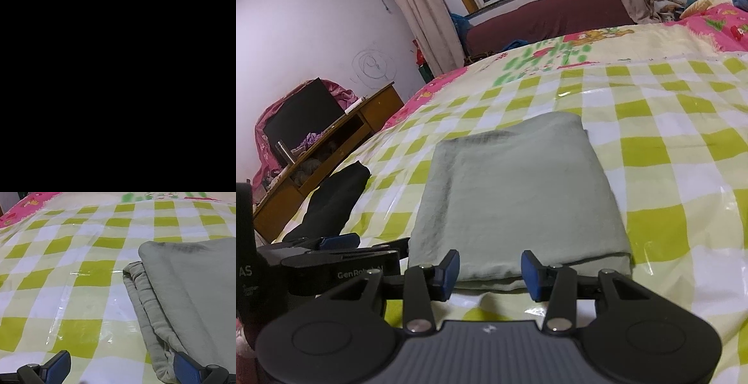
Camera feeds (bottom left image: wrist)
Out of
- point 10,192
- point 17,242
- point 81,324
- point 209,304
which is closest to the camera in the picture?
point 209,304

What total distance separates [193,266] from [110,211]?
38.2cm

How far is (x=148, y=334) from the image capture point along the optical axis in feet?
0.664

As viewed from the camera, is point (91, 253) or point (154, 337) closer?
point (154, 337)

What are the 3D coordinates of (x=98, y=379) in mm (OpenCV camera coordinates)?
(-19, 83, 174)

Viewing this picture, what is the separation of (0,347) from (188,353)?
23.6 centimetres

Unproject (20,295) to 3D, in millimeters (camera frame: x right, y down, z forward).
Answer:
(-157, 10, 310)

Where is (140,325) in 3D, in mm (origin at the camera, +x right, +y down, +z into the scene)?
(24, 40, 218)

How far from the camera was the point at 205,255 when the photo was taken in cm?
25.5

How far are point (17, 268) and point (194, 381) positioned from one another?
0.387 metres

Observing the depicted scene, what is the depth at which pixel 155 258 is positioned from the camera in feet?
0.758

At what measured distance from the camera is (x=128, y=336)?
22.0 cm

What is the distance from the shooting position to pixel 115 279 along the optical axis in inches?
11.63

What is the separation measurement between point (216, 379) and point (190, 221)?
429 mm

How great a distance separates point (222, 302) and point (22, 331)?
0.248 metres

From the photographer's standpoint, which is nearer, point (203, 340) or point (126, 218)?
point (203, 340)

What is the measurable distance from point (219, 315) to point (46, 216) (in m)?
0.539

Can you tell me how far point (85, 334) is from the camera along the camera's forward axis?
0.233 meters

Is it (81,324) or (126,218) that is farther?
(126,218)

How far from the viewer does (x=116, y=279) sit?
29.5cm

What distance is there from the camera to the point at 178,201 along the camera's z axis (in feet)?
1.792

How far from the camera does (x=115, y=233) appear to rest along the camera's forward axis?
427mm

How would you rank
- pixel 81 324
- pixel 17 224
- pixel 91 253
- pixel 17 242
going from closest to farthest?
pixel 81 324, pixel 91 253, pixel 17 242, pixel 17 224
